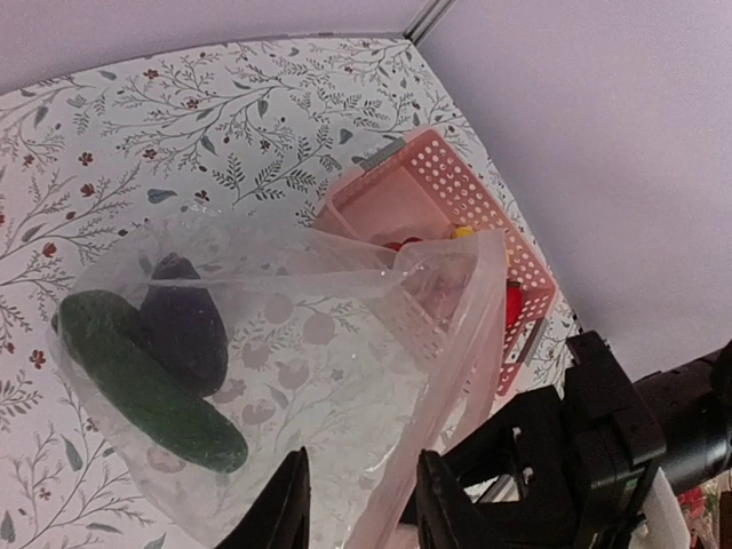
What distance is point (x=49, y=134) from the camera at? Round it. 32 centimetres
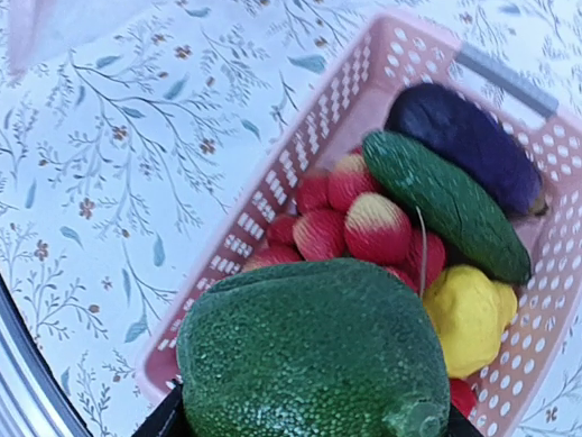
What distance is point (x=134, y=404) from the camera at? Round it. 27 centimetres
